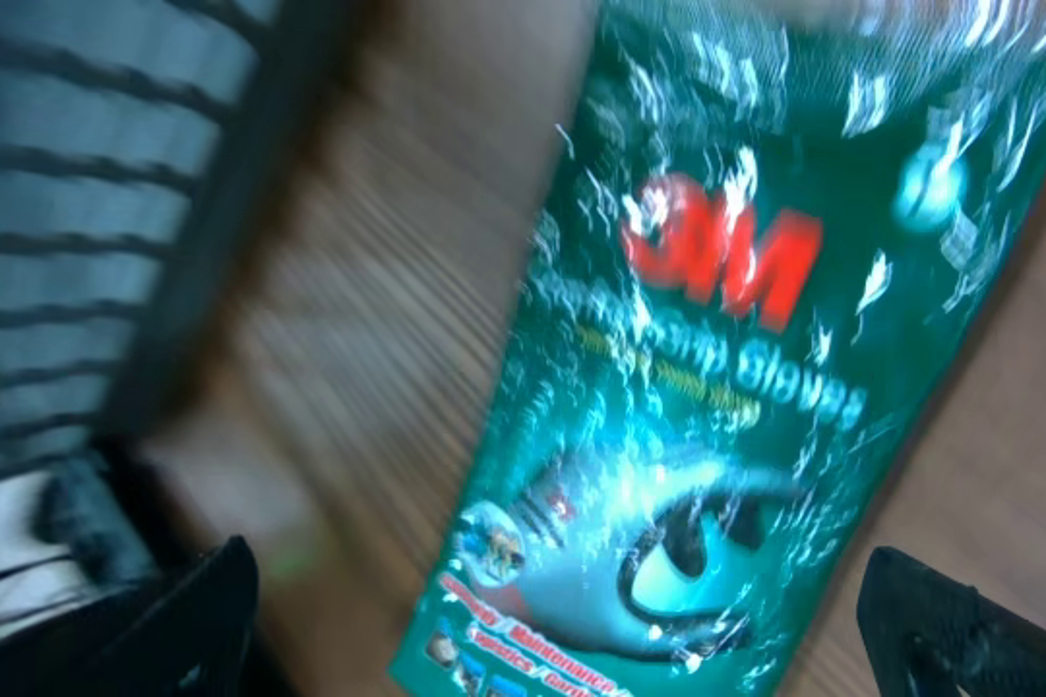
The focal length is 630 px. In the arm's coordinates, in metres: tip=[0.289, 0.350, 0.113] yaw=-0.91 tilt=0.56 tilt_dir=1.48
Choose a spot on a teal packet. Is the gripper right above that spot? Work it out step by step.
Teal packet: at (806, 151)
Where the gripper would land: (712, 438)
Gap right in the image ~ 0.027 m
Gap up in the image ~ 0.087 m
Image right, in the arm's axes = (cos(yaw), sin(yaw)) = (cos(-0.91), sin(-0.91)) = (0.614, -0.790)
Image up, in the arm's axes = (-sin(yaw), cos(yaw)) = (0.790, 0.614)
Move = gap right * image right + gap up * image up = 0.027 * (0.614, -0.790) + 0.087 * (0.790, 0.614) = (0.085, 0.032) m
Target = tip + move = (0.289, 0.350) + (0.085, 0.032) = (0.374, 0.382) m
Distance to move = sqrt(0.085**2 + 0.032**2) = 0.091 m
Lined up (within 0.02 m)? 0.091 >= 0.02, so no
